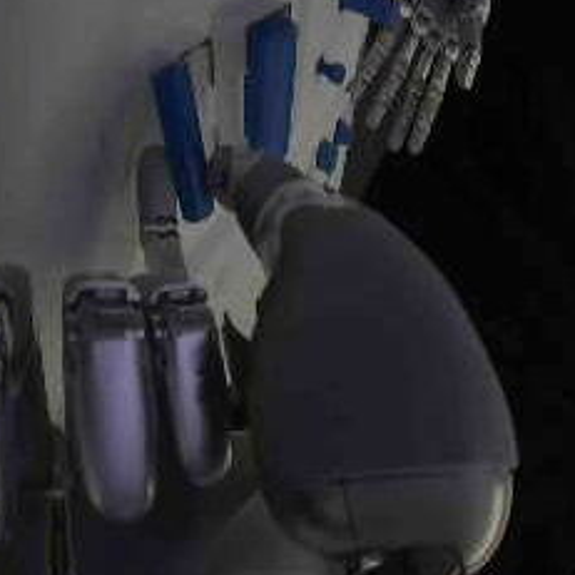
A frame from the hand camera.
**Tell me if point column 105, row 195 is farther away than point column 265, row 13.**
no

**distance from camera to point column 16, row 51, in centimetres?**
7.0

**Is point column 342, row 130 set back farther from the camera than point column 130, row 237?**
yes

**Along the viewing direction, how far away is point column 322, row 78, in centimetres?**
26.8

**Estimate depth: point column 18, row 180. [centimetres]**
9.0

